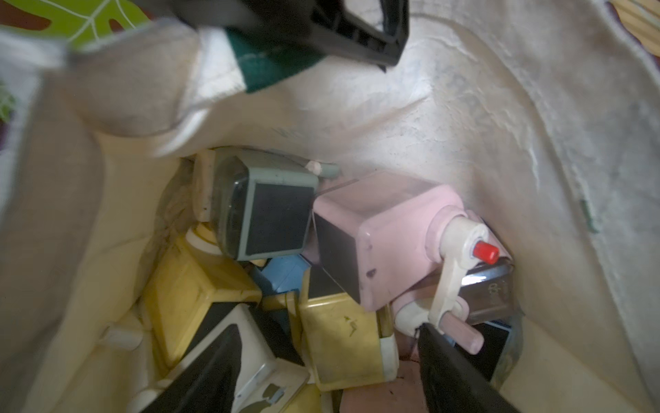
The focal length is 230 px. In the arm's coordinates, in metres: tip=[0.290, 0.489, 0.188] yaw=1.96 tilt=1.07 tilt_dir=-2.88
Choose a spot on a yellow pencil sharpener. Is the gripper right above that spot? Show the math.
Yellow pencil sharpener: at (340, 336)
Spot straight below the gripper: (300, 352)
Gap right in the picture ~ 0.024 m
Gap up in the picture ~ 0.008 m
Picture right, in the arm's axes = (cos(yaw), sin(yaw)) = (cos(1.96), sin(1.96)) = (-0.379, 0.925)
Picture up, in the arm's axes = (-sin(yaw), cos(yaw)) = (-0.925, -0.379)
Move = gap right * picture right + gap up * picture up = 0.024 * (-0.379, 0.925) + 0.008 * (-0.925, -0.379) = (-0.016, 0.019) m
Target = tip + move = (0.290, 0.489) + (-0.016, 0.019) = (0.274, 0.508) m
Distance to move = sqrt((-0.016)**2 + 0.019**2) = 0.025 m
Lined up (within 0.02 m)? 0.025 >= 0.02, so no
